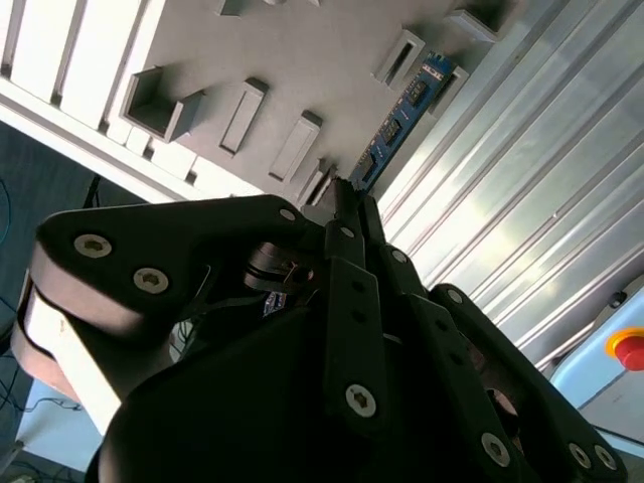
the ram distance to camera = 0.153 m
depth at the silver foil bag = Not visible
pixel column 55, row 217 camera depth = 0.078 m
pixel column 579, row 263 ↔ pixel column 88, row 111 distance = 0.437 m
